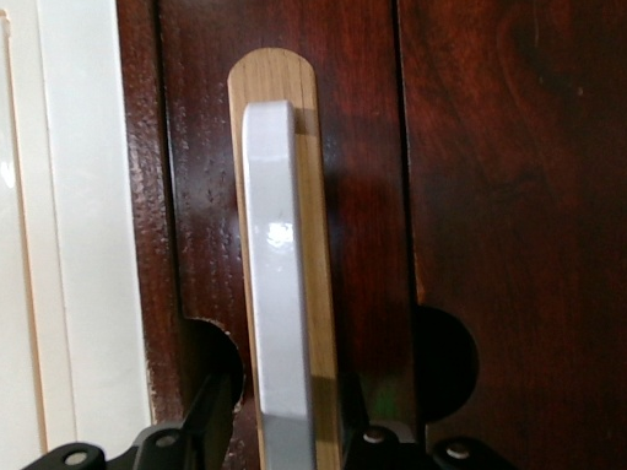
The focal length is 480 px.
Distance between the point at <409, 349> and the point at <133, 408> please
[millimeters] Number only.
100
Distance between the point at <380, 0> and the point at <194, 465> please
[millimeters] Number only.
144
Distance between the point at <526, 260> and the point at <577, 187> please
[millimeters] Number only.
28
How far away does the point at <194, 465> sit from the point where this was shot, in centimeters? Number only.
11.6
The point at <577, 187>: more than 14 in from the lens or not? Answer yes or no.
no
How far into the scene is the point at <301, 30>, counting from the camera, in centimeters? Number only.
15.3
